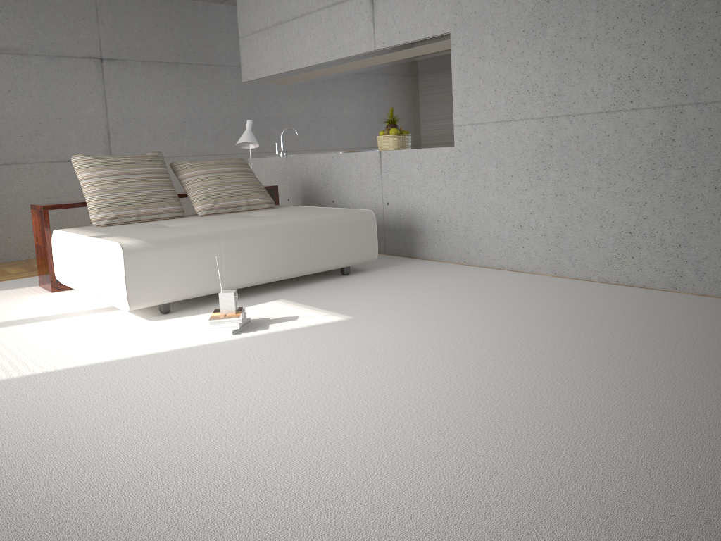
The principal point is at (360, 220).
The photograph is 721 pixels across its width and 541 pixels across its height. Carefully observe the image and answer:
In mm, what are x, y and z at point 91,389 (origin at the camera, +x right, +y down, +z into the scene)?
(-1219, 763, 2818)

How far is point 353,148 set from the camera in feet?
33.5

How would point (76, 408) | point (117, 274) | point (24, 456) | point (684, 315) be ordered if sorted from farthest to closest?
point (117, 274), point (684, 315), point (76, 408), point (24, 456)

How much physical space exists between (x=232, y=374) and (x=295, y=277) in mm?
1875

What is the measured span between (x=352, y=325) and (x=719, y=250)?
89.8 inches

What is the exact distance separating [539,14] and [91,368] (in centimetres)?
376

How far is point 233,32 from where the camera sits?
8.69 m

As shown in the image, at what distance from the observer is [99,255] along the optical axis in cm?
413

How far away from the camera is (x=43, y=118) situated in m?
7.18

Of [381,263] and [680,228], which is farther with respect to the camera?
[381,263]

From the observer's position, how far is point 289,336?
3.48m

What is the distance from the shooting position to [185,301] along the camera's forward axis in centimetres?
450

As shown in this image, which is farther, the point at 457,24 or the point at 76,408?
the point at 457,24

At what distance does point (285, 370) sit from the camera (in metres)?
2.92

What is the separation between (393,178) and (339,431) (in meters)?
3.87

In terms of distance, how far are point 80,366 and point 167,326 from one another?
28.7 inches

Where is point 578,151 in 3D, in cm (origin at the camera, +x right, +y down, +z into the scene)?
(155, -49, 443)

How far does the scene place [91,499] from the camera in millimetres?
1877

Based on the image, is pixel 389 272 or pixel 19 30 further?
pixel 19 30

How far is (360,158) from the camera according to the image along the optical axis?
6246 millimetres

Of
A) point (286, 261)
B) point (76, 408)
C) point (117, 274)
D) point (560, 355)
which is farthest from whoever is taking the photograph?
point (286, 261)

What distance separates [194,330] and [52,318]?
3.93ft

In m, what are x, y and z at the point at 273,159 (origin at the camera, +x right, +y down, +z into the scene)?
(-1.04, -0.73, 7.47)
